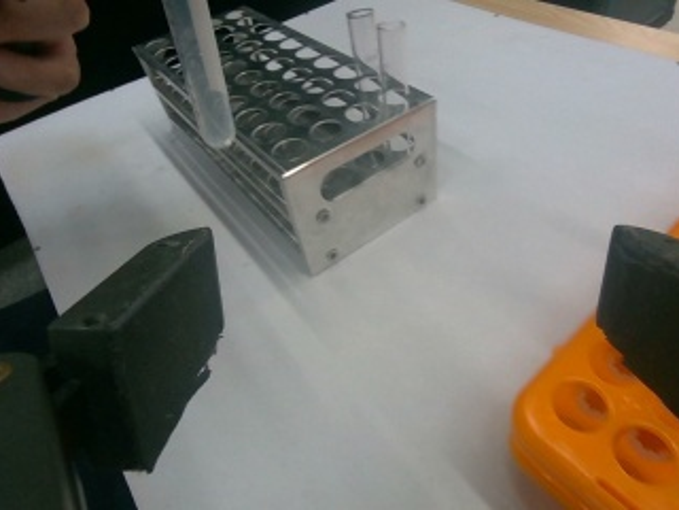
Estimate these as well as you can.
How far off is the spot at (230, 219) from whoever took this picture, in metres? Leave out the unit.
0.327
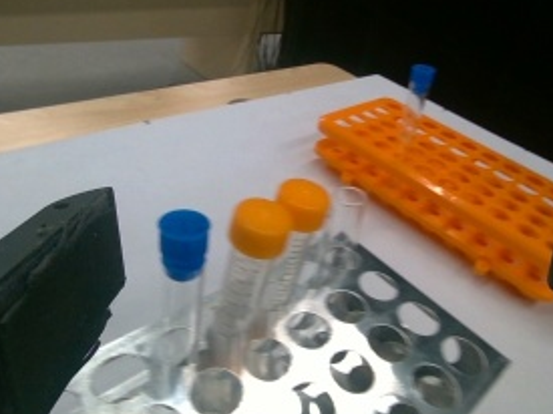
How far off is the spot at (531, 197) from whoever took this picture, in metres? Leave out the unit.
0.358
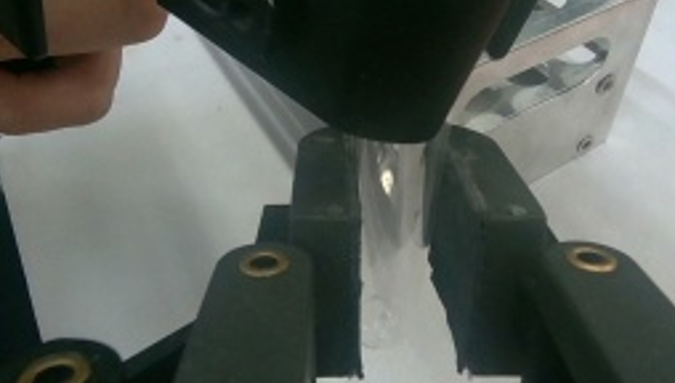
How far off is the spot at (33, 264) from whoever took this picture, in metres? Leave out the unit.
0.230
